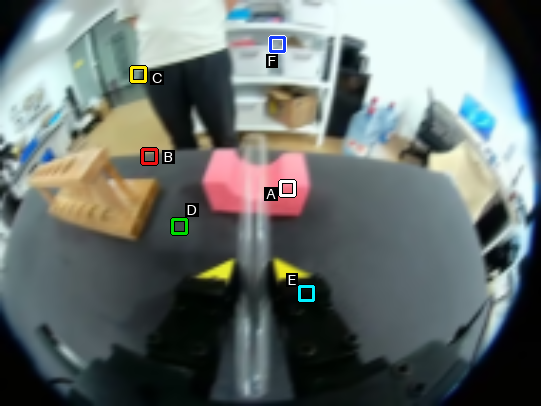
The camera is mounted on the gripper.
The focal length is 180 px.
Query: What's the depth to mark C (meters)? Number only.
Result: 2.237
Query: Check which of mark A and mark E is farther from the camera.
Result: mark A
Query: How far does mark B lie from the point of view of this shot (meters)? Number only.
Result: 0.217
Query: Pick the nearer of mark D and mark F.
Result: mark D
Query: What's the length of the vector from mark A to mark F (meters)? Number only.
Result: 1.551
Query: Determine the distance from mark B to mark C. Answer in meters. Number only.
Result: 3.785
